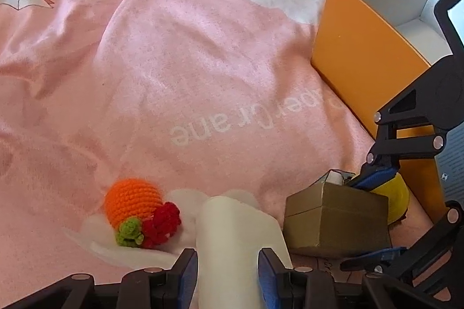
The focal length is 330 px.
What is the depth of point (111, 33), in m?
0.27
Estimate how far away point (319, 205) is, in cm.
19.1
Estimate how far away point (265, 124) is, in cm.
25.1
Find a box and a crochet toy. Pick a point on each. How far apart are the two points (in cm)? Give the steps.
Box: pixel (331, 221), depth ≈ 18.8 cm
Crochet toy: pixel (139, 217), depth ≈ 20.3 cm
Offset in the image plane ≈ 11.8 cm
Depth offset = 20.3 - 18.8 = 1.5 cm
Straight-line distance = √(offset in the image plane² + depth offset²) = √(11.8² + 1.5²) = 11.9 cm
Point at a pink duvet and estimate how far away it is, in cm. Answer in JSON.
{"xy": [72, 39], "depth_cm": 26.8}
